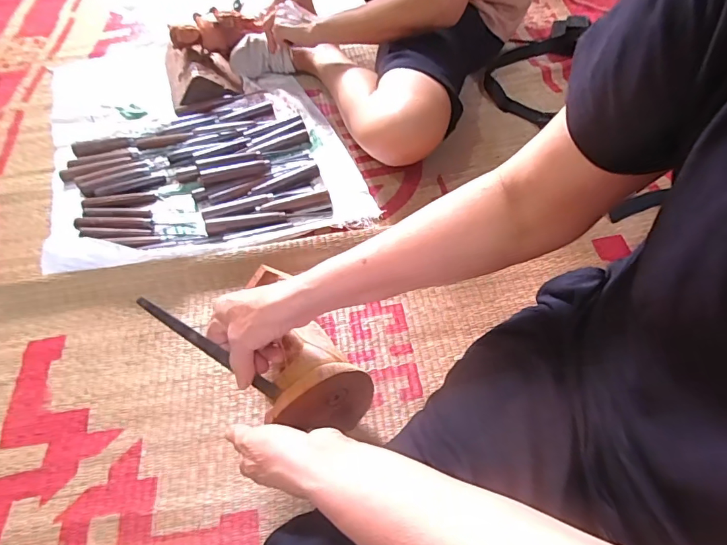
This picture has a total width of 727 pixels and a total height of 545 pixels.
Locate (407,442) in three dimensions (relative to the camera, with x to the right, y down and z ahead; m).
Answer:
(0.035, 0.136, 0.358)

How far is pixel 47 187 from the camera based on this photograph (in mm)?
722

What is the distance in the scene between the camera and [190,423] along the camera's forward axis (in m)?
0.515

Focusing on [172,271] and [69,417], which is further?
[172,271]

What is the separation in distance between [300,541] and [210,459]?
0.757 feet

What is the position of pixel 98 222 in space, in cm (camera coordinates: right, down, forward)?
(-39.3, -7.4, 66.1)

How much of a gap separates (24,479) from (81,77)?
754 millimetres

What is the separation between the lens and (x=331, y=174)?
717mm

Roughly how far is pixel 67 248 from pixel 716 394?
27.61 inches

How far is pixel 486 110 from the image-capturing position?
31.42 inches

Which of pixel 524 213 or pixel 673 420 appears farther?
pixel 524 213

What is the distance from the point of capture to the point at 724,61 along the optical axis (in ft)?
0.599

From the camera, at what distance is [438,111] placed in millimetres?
614

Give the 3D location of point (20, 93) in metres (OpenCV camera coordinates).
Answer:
(-0.662, -0.346, 0.857)

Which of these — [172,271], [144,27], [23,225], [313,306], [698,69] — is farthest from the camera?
[144,27]

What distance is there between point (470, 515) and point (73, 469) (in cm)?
45.4

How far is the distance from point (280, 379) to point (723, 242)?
36.4 centimetres

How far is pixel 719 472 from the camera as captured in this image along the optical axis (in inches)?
8.45

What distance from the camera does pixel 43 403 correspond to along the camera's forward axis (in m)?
0.528

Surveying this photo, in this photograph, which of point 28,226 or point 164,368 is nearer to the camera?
point 164,368

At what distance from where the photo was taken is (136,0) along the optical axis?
108.0 centimetres

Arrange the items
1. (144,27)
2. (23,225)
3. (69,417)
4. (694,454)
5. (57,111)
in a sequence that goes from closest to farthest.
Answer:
(694,454) < (69,417) < (23,225) < (57,111) < (144,27)

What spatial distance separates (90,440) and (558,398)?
0.496m
